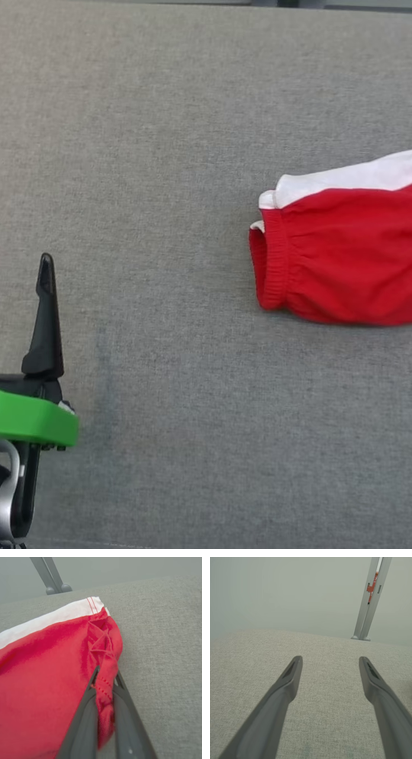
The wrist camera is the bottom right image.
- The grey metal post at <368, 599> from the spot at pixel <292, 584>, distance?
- 35.6cm.
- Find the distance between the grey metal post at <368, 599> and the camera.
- 60.1cm.
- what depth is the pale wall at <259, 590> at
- 64.8cm.
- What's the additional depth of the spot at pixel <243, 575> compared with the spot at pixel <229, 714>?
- 42.1cm.
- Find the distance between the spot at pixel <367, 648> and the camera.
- 35.8cm.
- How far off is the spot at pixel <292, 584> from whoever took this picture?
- 61.1cm.
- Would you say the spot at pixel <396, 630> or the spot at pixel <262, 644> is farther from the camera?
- The spot at pixel <396, 630>.
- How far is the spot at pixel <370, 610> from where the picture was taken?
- 62.7cm.
